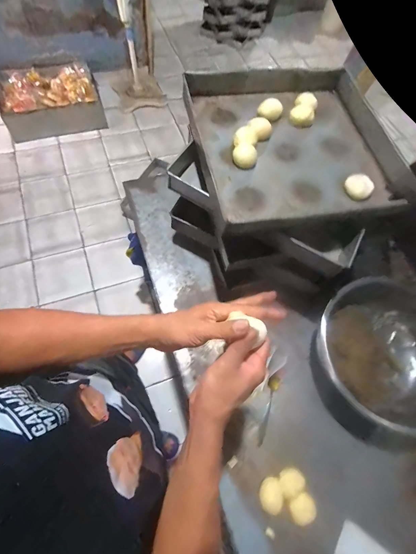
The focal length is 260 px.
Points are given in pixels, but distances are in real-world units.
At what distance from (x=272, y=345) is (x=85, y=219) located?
1.484m

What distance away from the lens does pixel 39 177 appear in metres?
1.831

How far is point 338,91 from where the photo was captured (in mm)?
773

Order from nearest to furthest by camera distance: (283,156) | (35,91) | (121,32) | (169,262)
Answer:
(283,156) < (169,262) < (35,91) < (121,32)

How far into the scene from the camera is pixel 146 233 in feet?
2.698

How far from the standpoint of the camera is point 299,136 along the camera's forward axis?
0.720 meters

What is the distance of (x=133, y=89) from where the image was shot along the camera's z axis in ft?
6.824

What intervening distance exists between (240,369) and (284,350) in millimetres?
461

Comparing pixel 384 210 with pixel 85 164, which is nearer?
pixel 384 210

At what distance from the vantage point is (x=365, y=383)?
0.700m

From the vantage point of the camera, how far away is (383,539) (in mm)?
628

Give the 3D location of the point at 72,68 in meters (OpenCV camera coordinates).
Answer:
(-1.047, -1.597, 2.016)

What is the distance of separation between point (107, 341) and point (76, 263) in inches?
53.77

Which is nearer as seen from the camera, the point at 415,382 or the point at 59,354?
the point at 59,354

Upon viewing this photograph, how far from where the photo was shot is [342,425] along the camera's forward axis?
2.141 feet

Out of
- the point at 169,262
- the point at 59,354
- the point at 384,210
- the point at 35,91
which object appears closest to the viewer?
the point at 59,354

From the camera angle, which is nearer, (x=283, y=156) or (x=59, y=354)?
(x=59, y=354)

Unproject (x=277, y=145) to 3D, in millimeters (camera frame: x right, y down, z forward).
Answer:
(175, -334, 700)

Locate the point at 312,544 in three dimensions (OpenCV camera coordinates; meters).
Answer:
(0.228, 0.591, 0.571)

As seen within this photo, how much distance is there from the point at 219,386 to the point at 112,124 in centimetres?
236.2

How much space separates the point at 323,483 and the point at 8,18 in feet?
10.006

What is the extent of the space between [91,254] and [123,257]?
0.652 feet

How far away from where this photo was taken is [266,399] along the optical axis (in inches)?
26.54
